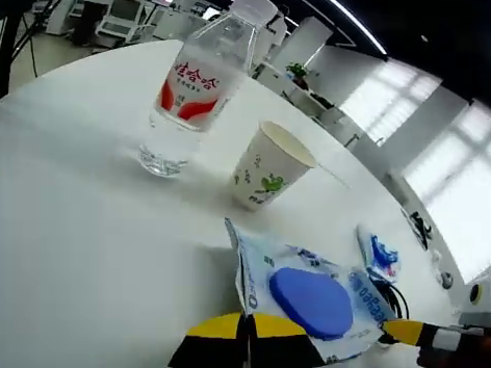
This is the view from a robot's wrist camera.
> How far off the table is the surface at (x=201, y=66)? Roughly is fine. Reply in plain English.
Relative to the table, the height of the surface at (x=201, y=66) is 4 in.
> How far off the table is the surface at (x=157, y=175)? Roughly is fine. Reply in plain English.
The surface at (x=157, y=175) is 0 in above the table.
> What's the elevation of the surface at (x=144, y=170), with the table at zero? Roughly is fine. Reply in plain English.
The surface at (x=144, y=170) is 0 in above the table.
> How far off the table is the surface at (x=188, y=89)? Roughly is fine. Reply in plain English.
Measured up from the table, the surface at (x=188, y=89) is at 4 in.
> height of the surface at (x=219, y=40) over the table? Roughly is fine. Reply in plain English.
Measured up from the table, the surface at (x=219, y=40) is at 5 in.
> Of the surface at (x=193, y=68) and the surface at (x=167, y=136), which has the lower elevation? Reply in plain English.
Of the surface at (x=193, y=68) and the surface at (x=167, y=136), the surface at (x=167, y=136) is lower.
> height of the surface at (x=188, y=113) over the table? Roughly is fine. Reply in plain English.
Measured up from the table, the surface at (x=188, y=113) is at 3 in.
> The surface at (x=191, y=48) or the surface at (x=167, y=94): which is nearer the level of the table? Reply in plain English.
Of the surface at (x=191, y=48) and the surface at (x=167, y=94), the surface at (x=167, y=94) is lower.
